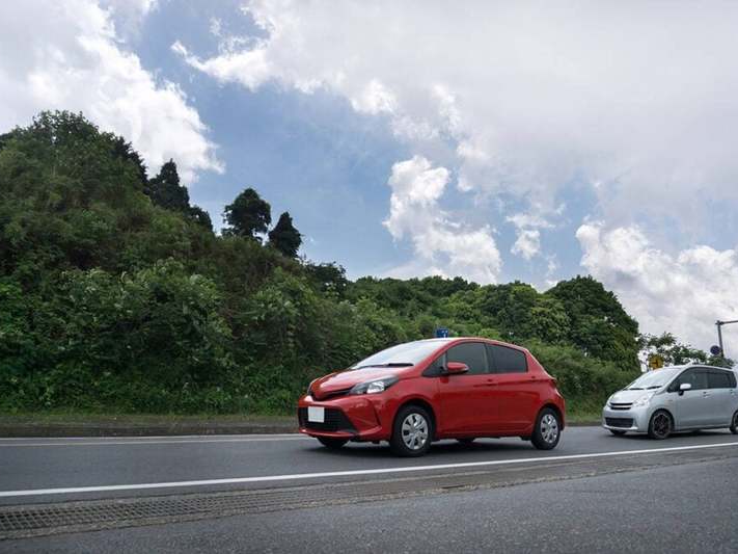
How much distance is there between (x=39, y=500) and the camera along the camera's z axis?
5.05m

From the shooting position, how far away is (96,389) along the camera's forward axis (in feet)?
50.5

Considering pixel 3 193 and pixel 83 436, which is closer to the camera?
pixel 83 436

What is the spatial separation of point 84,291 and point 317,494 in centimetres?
1307

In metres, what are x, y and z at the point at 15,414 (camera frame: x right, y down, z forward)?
(-7.31, 2.83, 13.41)

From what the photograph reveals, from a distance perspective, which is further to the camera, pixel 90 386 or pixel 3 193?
pixel 3 193

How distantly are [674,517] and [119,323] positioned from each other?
14.6 m

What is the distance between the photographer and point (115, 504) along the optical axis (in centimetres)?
491

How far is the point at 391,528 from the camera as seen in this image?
13.7 ft

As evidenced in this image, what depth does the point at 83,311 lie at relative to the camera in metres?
16.4

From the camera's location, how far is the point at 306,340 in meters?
20.0

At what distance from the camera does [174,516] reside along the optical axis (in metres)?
4.51

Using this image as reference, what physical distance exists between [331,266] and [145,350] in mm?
18003

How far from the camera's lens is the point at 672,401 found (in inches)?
556

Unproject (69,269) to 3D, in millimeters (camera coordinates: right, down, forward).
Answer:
(-8599, -206, 18633)

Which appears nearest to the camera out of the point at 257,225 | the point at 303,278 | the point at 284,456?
the point at 284,456

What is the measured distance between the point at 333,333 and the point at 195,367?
207 inches

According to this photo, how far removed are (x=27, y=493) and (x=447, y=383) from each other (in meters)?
5.41

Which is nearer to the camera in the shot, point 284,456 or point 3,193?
point 284,456

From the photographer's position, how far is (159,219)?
24419 mm

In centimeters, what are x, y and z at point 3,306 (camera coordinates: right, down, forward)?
(-894, 71, 1590)

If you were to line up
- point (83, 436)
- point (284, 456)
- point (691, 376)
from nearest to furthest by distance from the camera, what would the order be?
1. point (284, 456)
2. point (83, 436)
3. point (691, 376)

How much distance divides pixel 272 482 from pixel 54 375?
35.8ft
